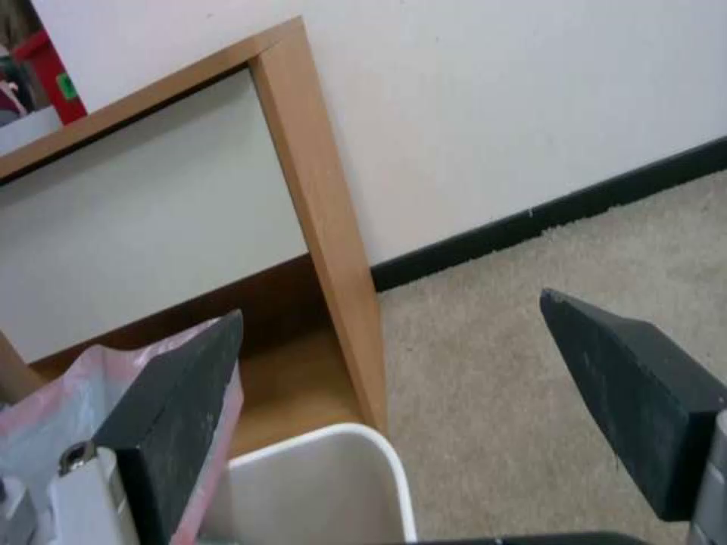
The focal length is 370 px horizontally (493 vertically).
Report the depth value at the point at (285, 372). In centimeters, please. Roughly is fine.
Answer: 64
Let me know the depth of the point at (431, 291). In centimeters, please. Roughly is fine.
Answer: 81
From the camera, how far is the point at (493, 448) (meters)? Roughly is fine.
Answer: 0.53
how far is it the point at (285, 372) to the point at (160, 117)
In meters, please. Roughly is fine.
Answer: 0.39
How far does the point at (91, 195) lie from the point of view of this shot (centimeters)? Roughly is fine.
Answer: 37
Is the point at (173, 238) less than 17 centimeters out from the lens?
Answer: No
